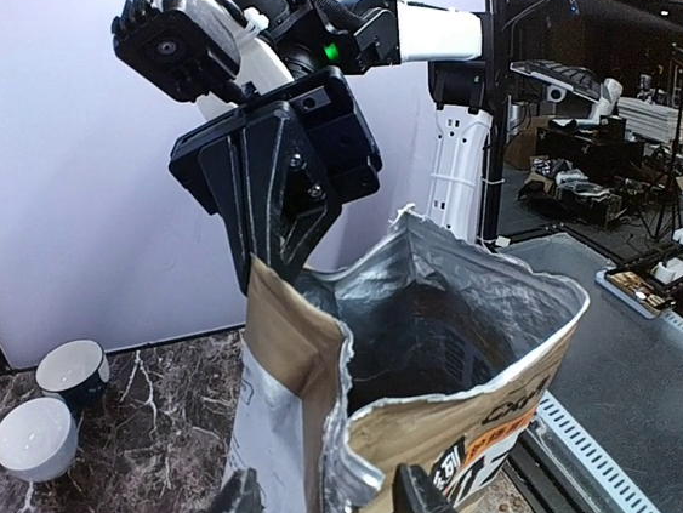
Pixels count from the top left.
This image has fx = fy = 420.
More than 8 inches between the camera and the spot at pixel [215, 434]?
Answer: Yes.
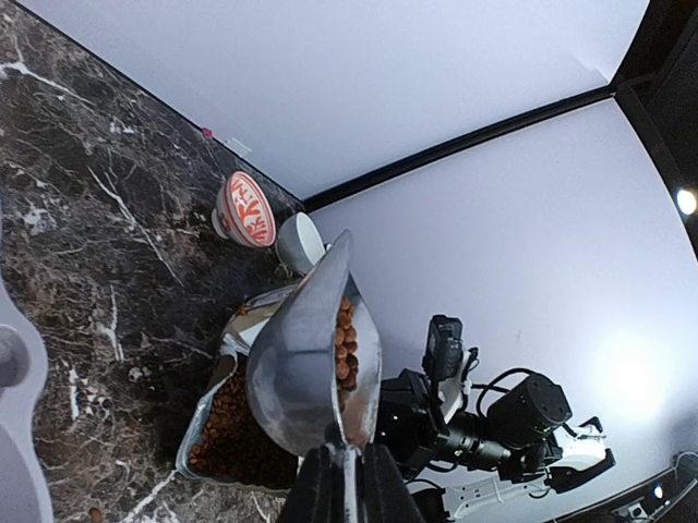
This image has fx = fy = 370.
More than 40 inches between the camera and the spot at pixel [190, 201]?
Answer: No.
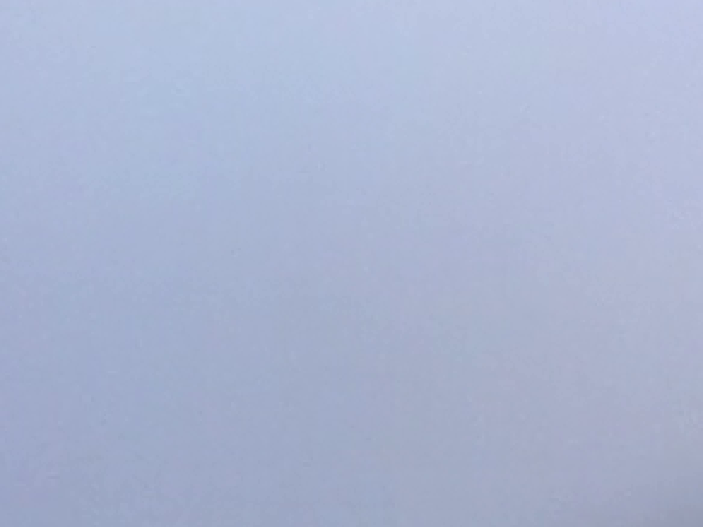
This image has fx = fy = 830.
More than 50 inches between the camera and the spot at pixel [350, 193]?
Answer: No.
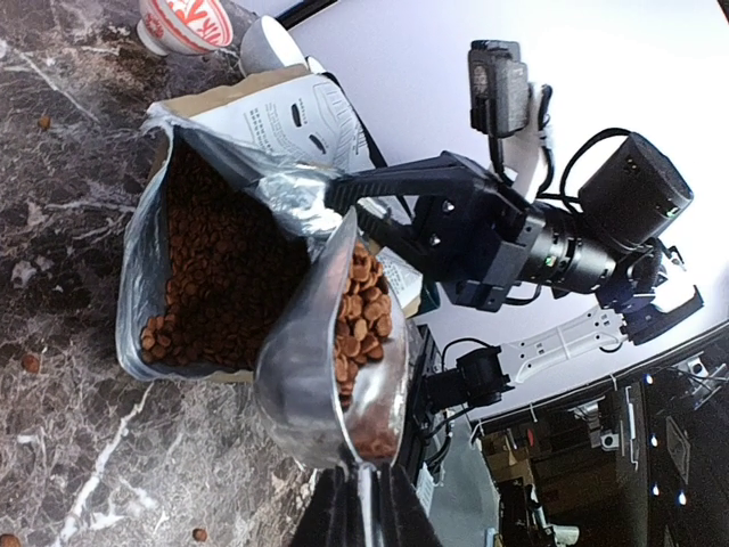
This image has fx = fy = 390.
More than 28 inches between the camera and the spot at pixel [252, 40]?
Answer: No.
